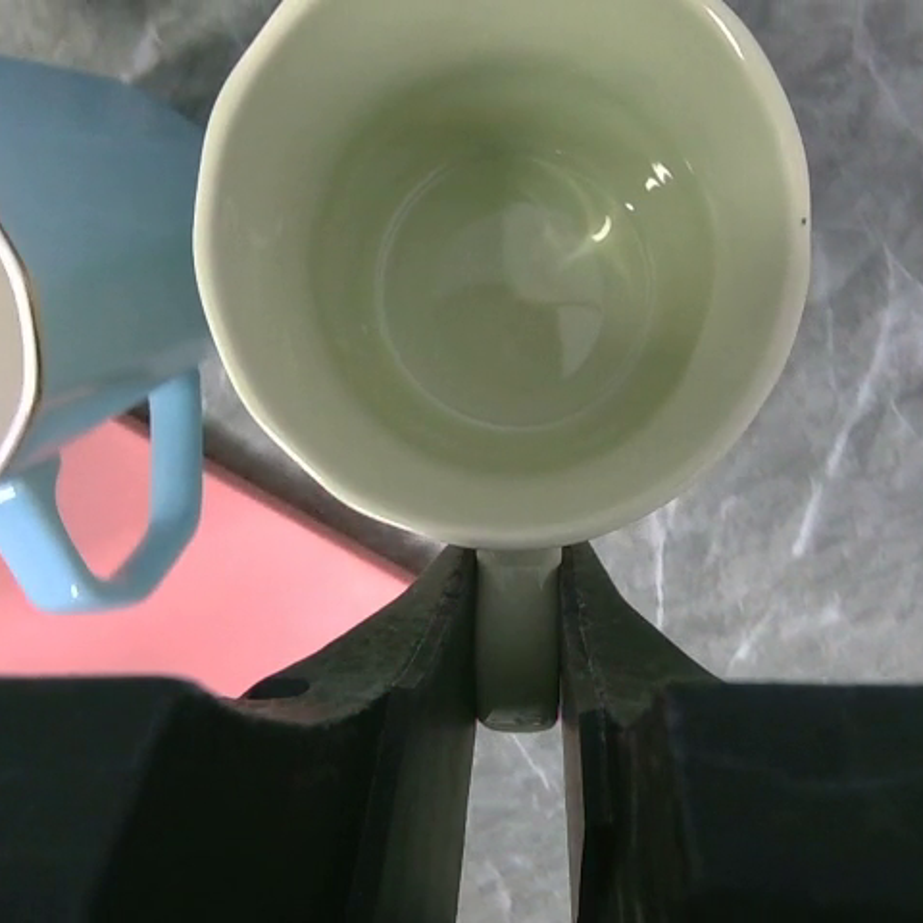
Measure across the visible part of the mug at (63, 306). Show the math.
True size ≈ 10.9 cm
Edges: (63, 70), (63, 610)
Apparent size = 610 - 70 = 540 px
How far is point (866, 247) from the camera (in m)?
0.208
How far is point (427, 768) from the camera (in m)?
0.078
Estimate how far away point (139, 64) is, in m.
0.206
